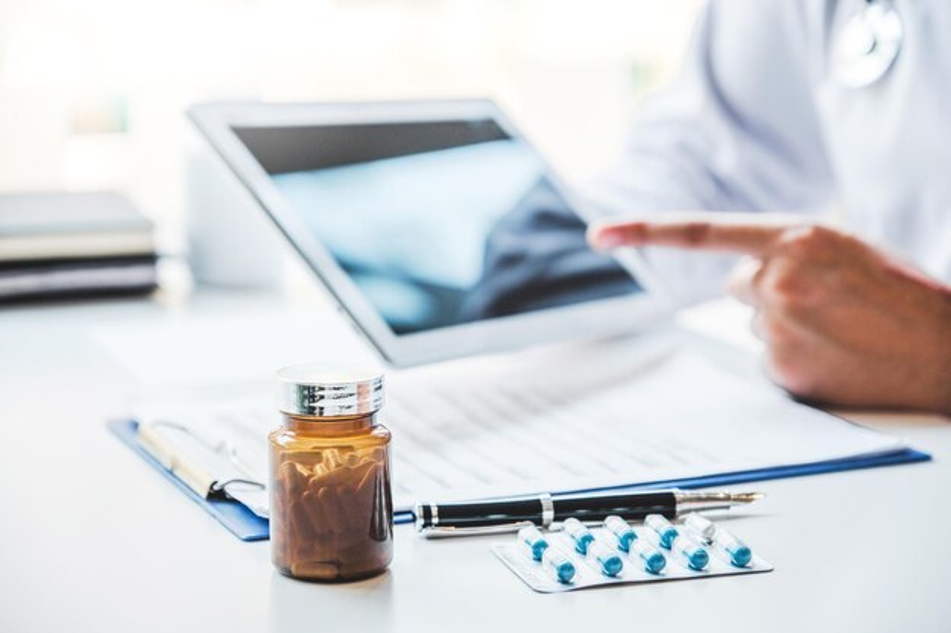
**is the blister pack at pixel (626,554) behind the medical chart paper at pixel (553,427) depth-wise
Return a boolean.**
False

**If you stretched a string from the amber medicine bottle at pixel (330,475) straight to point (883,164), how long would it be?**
About 60.3 cm

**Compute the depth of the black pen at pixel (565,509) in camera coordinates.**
About 79.9 cm

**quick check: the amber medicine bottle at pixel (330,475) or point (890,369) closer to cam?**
The amber medicine bottle at pixel (330,475)

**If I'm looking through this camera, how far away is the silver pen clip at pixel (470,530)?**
About 79.8 cm

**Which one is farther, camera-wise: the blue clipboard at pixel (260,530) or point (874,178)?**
Point (874,178)

